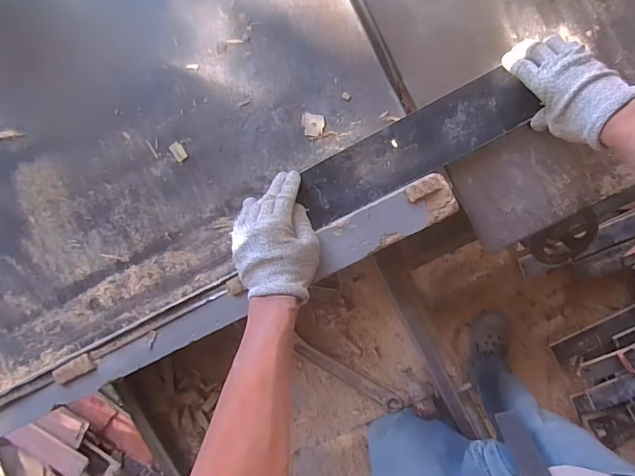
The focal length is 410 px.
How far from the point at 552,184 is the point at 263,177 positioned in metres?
0.404

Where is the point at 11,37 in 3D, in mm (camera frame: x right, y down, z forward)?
(-421, -284, 658)

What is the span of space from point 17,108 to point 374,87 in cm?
52.5

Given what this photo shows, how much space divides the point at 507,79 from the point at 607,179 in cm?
19.1

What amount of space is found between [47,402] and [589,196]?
831 millimetres

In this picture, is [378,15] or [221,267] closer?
[378,15]

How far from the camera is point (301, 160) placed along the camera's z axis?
59.4 cm

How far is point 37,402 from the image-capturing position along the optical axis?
2.258ft

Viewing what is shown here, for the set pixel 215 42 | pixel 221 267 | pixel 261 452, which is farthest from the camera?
pixel 221 267

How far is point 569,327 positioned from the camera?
1.235 metres

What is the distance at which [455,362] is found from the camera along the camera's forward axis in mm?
1352

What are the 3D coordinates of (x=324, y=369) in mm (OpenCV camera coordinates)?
(20, 226, 727)

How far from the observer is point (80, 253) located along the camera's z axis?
2.317 ft

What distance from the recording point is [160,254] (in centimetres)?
67.2

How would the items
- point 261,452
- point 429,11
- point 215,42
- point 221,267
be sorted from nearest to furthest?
point 261,452, point 429,11, point 215,42, point 221,267

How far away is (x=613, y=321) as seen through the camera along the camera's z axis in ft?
3.795

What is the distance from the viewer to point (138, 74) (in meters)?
0.631

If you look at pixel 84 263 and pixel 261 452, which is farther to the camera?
pixel 84 263

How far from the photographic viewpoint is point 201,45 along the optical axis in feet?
1.959

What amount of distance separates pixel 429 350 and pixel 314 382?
214 mm

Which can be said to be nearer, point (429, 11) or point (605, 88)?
point (605, 88)

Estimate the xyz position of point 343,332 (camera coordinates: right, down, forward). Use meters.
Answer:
(0.049, 0.158, 0.700)

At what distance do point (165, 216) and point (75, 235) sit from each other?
0.494 ft
